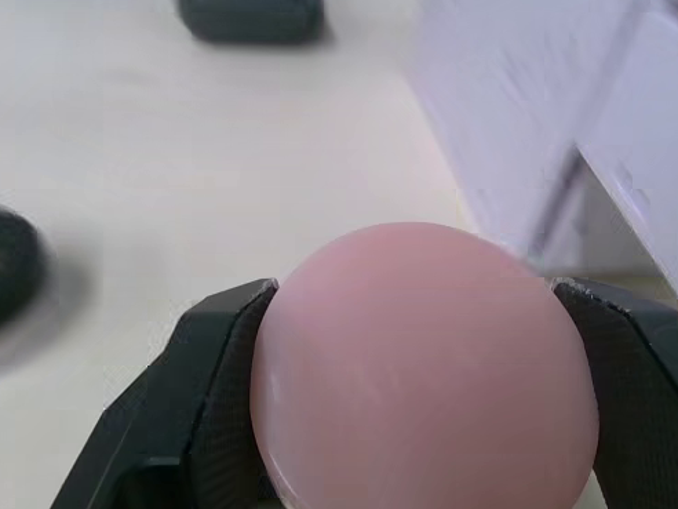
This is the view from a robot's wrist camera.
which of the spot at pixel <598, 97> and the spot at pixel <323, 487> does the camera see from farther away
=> the spot at pixel <598, 97>
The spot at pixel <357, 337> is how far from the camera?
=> 0.077 m
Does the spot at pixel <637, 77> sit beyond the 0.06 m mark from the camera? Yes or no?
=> yes
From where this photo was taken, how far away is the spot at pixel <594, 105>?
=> 0.162 m
